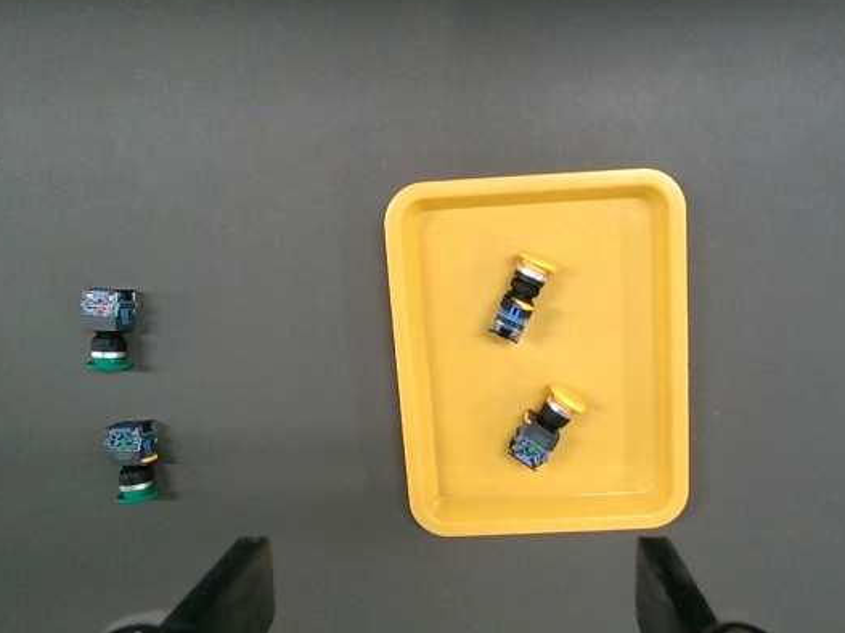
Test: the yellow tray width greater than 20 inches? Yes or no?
No
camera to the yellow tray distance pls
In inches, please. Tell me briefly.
The yellow tray sits about 23 inches away.
